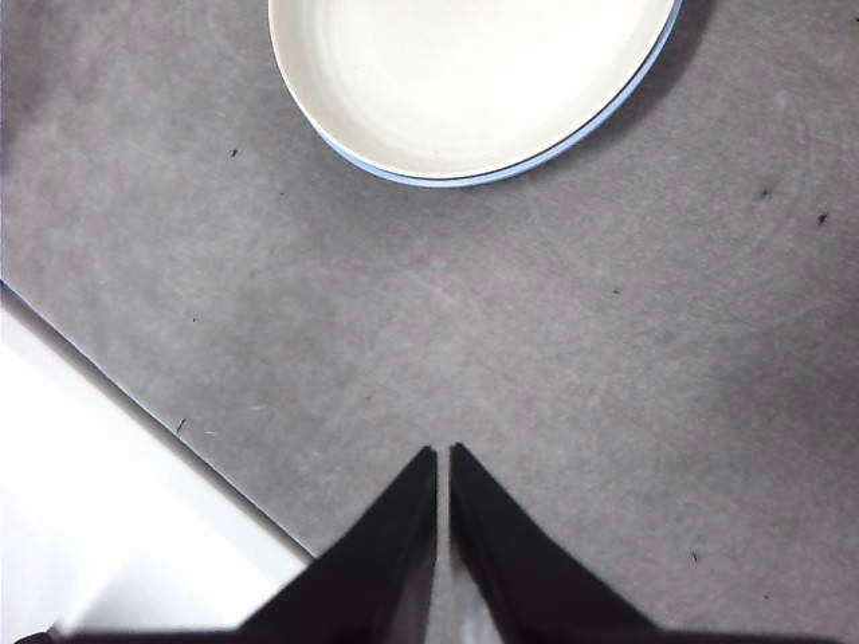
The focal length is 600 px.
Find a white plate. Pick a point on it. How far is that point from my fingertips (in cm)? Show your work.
Where the fingertips would meet: pixel (444, 465), depth ≈ 12.3 cm
White plate: pixel (439, 93), depth ≈ 31.2 cm
Ahead = object depth − fingertip depth = 31.2 − 12.3 = 18.9 cm
Right of the fingertips ≈ -0.1 cm
Down from the fingertips ≈ -14.7 cm
Straight-line distance = √(ahead² + right² + down²) = √(18.9² + (-0.1)² + (-14.7)²) = 23.9 cm
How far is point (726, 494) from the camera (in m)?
0.25
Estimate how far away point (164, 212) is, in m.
0.37
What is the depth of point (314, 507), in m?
0.31
